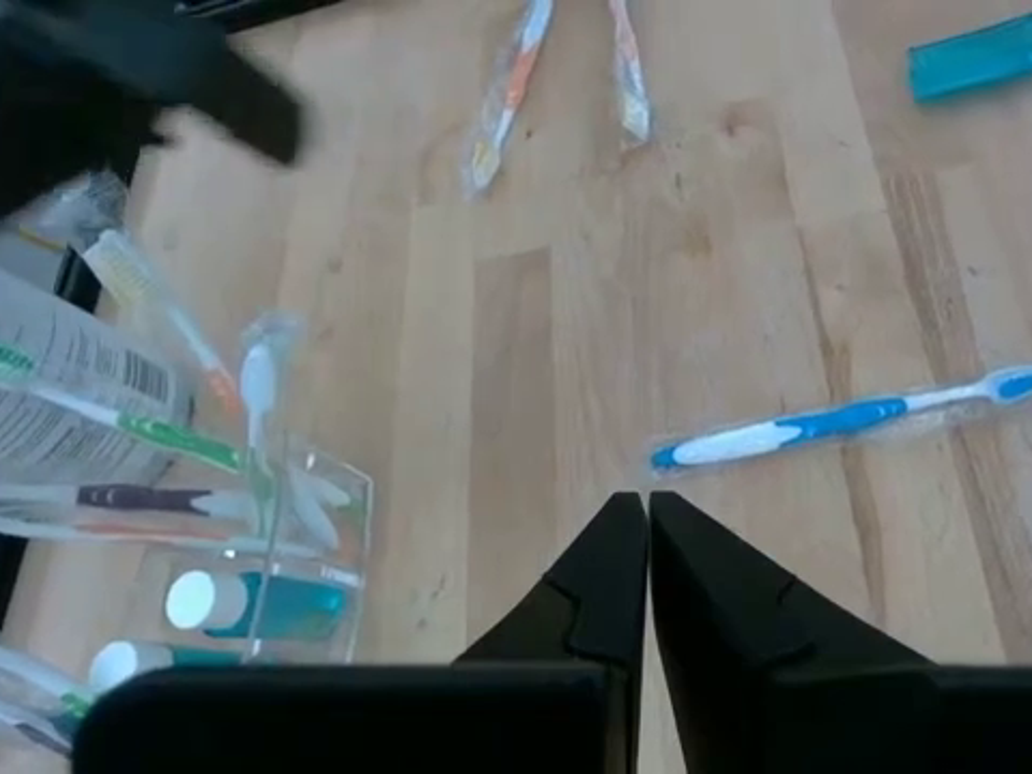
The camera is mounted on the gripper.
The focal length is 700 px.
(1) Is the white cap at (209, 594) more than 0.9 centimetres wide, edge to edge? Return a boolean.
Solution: True
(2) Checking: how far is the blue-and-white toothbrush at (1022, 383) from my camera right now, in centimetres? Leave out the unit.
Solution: 30.4
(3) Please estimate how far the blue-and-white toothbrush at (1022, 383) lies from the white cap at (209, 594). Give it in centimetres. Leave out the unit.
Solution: 35.2
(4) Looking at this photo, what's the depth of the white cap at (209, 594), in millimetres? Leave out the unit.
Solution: 273
